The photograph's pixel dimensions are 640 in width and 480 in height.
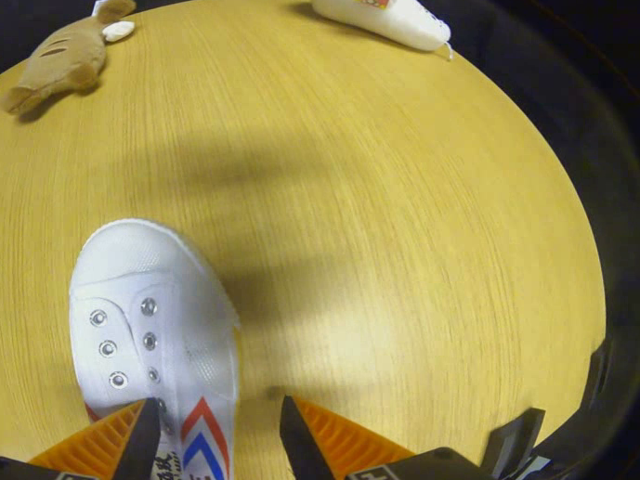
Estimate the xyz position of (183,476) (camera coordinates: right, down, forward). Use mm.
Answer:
(-53, 127, 90)

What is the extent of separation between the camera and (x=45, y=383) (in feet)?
0.403

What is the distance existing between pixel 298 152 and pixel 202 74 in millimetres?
136

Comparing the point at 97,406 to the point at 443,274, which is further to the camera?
the point at 443,274

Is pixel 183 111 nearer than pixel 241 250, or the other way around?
pixel 241 250

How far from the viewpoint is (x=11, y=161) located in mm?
175

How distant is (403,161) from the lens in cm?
21.3

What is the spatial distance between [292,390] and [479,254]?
0.163 m

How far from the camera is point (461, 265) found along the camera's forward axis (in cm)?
19.3

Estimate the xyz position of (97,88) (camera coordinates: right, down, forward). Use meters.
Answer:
(-0.198, -0.193, 0.213)

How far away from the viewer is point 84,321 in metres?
0.111

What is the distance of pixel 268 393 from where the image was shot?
0.495 ft

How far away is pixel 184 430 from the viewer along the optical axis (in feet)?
0.326

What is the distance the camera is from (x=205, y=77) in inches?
8.90

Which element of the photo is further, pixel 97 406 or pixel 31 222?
pixel 31 222

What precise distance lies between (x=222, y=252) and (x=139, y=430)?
12.2cm

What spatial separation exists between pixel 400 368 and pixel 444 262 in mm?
81

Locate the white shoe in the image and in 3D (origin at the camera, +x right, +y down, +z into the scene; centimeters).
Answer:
(156, 329), at (-7.0, 4.4, 11.3)
